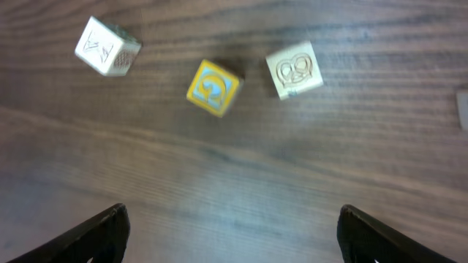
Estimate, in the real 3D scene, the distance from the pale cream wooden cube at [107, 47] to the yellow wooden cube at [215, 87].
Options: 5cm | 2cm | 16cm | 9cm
9cm
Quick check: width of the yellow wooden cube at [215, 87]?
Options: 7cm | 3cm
3cm
